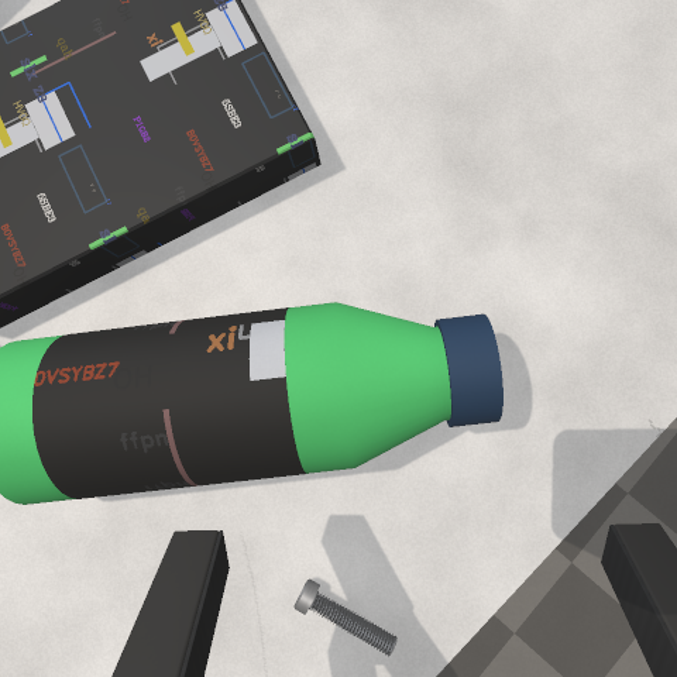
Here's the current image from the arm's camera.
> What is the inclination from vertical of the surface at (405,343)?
55 deg
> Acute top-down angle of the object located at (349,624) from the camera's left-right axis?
28 deg
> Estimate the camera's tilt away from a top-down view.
8 deg
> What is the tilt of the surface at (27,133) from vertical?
90 deg
